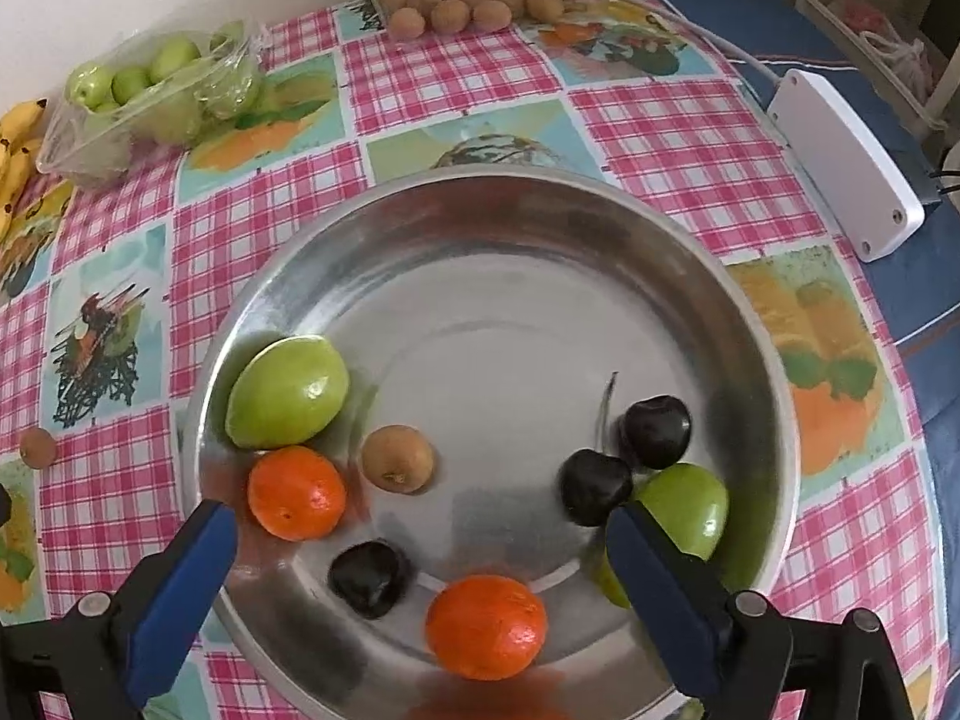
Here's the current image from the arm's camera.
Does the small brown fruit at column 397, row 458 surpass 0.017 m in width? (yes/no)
Yes
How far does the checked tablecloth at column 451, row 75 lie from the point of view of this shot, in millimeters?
253 mm, roughly.
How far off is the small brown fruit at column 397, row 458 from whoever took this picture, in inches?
6.7 in or so.
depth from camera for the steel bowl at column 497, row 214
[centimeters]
Estimated at 19.9 cm.
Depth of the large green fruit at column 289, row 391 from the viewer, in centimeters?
Looks like 17.4 cm.
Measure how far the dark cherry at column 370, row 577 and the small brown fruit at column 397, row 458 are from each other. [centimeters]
It comes to 4.5 cm.
